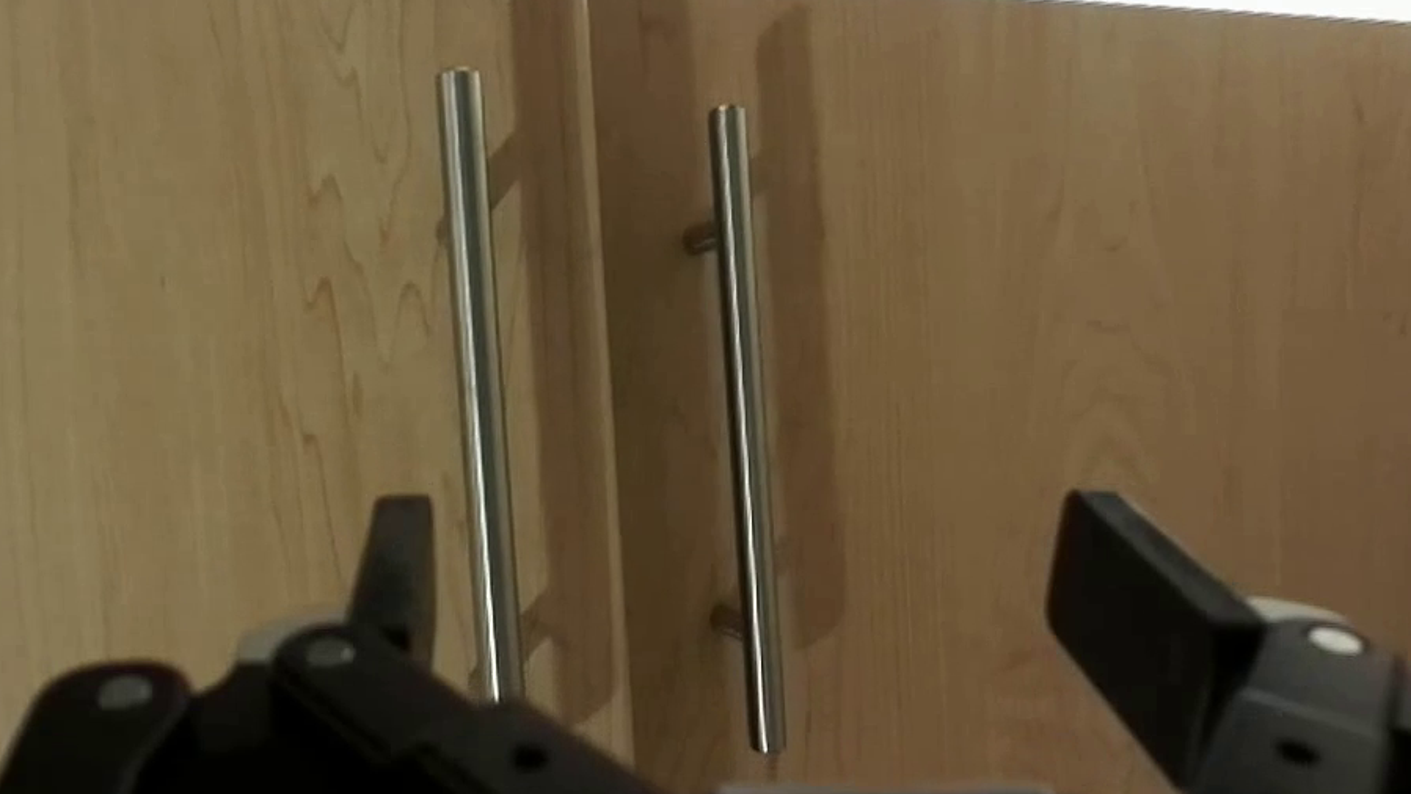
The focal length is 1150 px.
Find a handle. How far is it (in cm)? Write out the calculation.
Pixel: (727, 236)
Endpoints: (710, 113), (757, 750)
Span in pixels = sqrt((757 - 710)^2 + (750 - 113)^2) = 639 px
Real span ≈ 20.2 cm
Depth = focal length * real span / span in pixels = 1150 * 20.2 / 639 = 36.4 cm
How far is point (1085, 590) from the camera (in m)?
0.15
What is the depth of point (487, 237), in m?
0.33
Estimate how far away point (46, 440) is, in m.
0.32
